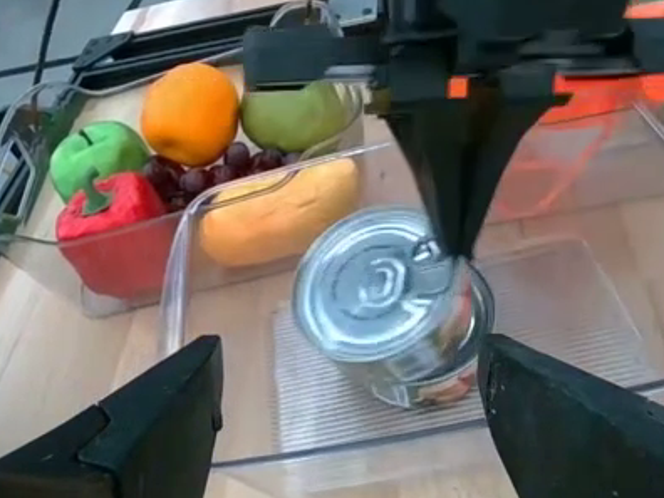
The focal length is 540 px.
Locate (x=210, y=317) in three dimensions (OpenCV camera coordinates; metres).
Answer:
(-0.084, 0.048, 0.371)

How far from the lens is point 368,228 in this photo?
0.924 feet

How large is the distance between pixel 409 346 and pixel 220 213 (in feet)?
0.52

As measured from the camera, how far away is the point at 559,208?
365 millimetres

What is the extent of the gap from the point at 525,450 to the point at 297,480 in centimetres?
22.6

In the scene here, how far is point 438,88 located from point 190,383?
16.2cm

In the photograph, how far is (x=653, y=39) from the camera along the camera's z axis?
0.22 metres

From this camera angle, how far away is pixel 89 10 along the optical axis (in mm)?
2959

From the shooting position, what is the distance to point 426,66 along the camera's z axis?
8.11 inches

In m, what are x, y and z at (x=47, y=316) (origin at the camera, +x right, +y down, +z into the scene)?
(-0.221, 0.052, 0.408)

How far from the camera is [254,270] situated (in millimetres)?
369

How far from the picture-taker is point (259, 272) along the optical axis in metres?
0.37

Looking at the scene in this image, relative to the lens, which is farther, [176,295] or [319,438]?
[176,295]

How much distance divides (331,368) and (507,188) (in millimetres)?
155

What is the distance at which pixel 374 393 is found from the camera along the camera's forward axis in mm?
297

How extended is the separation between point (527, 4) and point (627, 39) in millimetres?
84

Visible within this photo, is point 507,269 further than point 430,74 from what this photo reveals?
Yes

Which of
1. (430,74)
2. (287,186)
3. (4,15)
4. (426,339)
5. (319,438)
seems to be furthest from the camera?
(4,15)

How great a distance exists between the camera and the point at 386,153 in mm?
351

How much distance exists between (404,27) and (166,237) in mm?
205

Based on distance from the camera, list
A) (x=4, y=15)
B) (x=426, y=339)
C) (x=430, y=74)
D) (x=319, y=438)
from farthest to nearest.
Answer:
(x=4, y=15) → (x=319, y=438) → (x=426, y=339) → (x=430, y=74)

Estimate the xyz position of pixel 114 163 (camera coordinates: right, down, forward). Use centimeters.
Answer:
(-15.3, -6.0, 37.5)

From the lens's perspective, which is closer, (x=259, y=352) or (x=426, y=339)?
(x=426, y=339)
